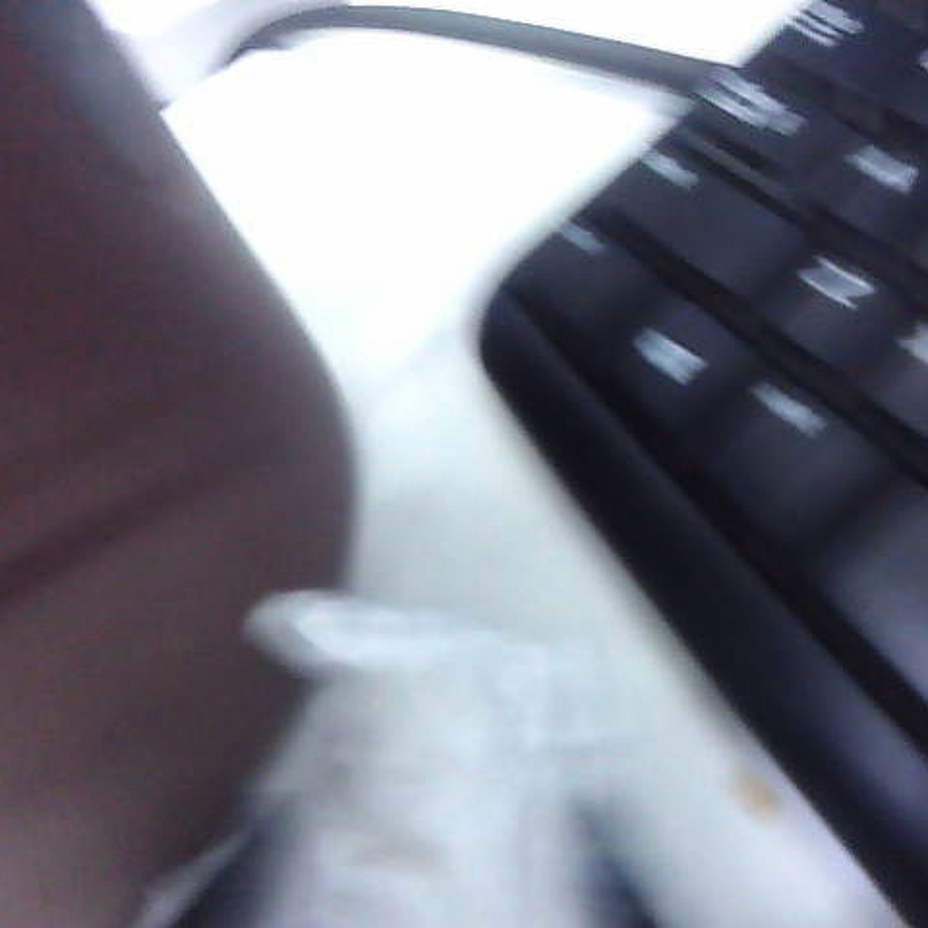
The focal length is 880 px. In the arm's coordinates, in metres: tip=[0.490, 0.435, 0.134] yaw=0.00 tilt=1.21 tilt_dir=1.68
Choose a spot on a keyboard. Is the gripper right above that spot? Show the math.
Keyboard: at (809, 358)
Spot straight below the gripper: (504, 863)
Error right in the image ≈ 0.050 m
Error up in the image ≈ 0.058 m
Image right, in the arm's axes = (cos(yaw), sin(yaw)) = (cos(0.00), sin(0.00)) = (1.000, 0.000)
Image up, in the arm's axes = (-sin(yaw), cos(yaw)) = (0.000, 1.000)
Move = error right × image right + error up × image up = 0.050 × (1.000, 0.000) + 0.058 × (0.000, 1.000) = (0.050, 0.058) m
New position = tip + move = (0.490, 0.435) + (0.050, 0.058) = (0.540, 0.493) m
Distance to move = √(0.050² + 0.058²) = 0.077 m
Lined up (within 0.02 m)? 0.077 ≥ 0.02, so no
